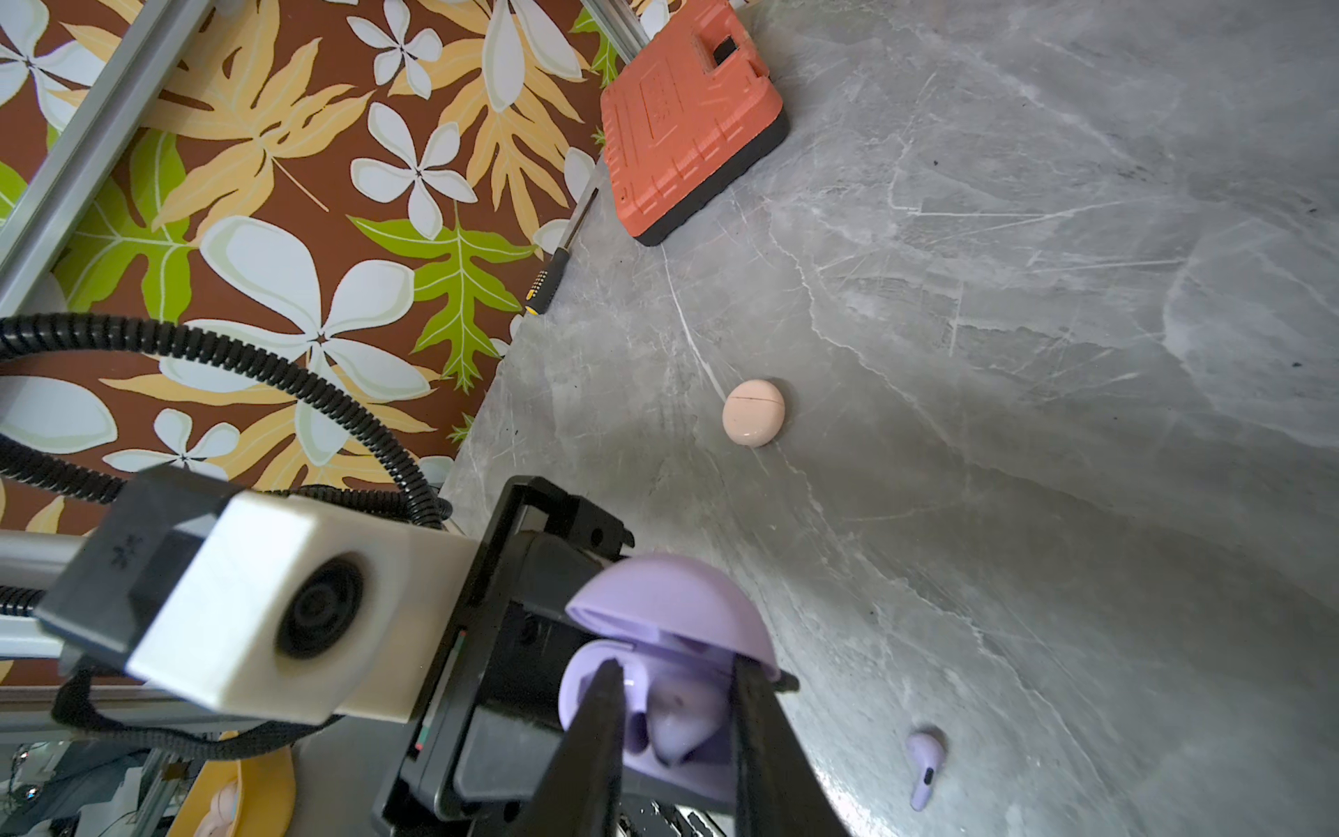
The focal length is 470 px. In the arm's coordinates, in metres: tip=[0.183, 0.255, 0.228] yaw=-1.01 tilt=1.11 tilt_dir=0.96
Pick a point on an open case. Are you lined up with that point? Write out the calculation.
Open case: at (674, 593)
Where the gripper would land, going straight down: (676, 685)
Error right in the picture ≈ 0.003 m
Error up in the picture ≈ 0.017 m
Picture right, in the arm's axes = (cos(yaw), sin(yaw)) = (cos(-1.01), sin(-1.01)) = (0.532, -0.847)
Picture up, in the arm's axes = (-sin(yaw), cos(yaw)) = (0.847, 0.532)
Move = error right · picture right + error up · picture up = 0.003 · (0.532, -0.847) + 0.017 · (0.847, 0.532) = (0.016, 0.007) m
New position = tip + move = (0.183, 0.255) + (0.016, 0.007) = (0.199, 0.262) m
Length of the move = √(0.016² + 0.007²) = 0.017 m
Lined up (within 0.02 m)? 0.017 < 0.02, so yes
